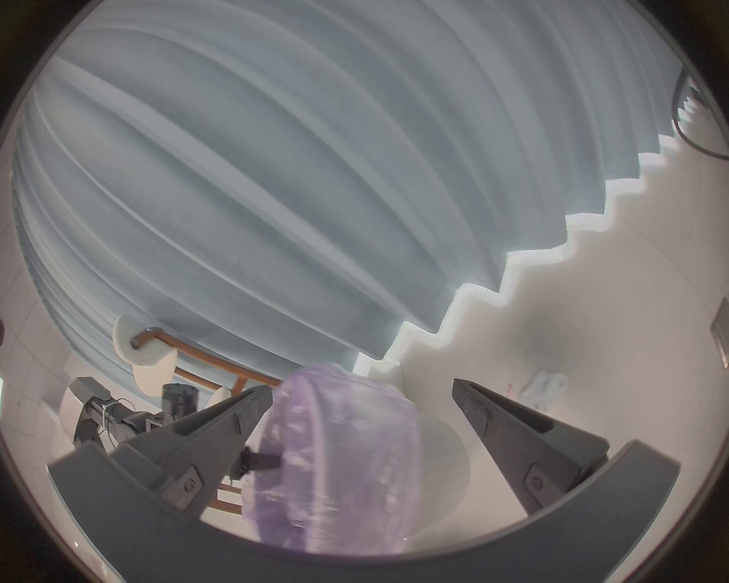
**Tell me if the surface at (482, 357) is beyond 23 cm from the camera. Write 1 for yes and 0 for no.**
1

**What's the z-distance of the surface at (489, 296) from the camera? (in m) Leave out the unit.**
0.523

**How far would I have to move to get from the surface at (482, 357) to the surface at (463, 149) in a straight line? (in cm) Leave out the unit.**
48.1

